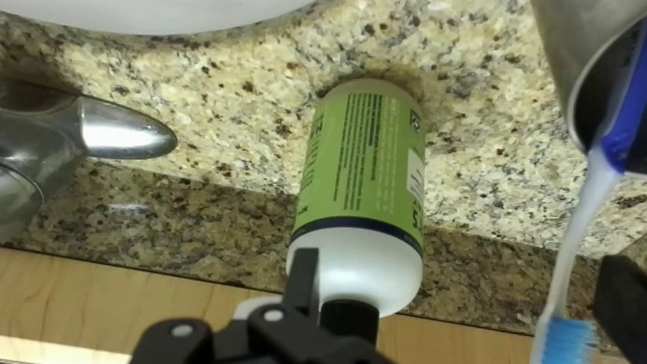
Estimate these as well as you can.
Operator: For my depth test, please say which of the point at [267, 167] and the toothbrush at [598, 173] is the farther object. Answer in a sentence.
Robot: Of the point at [267, 167] and the toothbrush at [598, 173], the one with the larger depth is the point at [267, 167].
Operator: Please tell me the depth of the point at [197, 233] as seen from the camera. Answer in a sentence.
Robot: Looking through the camera, the point at [197, 233] is about 14.7 in away.
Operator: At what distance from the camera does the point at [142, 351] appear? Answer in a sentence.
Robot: The camera depth at the point at [142, 351] is 4.0 in.
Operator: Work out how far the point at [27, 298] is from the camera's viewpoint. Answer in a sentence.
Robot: The camera depth at the point at [27, 298] is 13.0 in.
